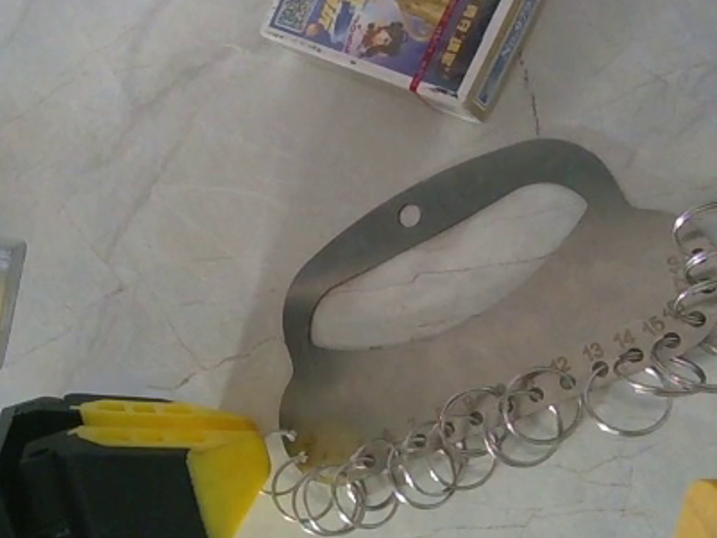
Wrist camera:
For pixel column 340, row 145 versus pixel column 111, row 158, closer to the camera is pixel column 340, row 145.
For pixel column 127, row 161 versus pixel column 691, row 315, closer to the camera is pixel column 691, row 315.
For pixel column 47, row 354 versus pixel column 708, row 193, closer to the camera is pixel column 708, row 193.
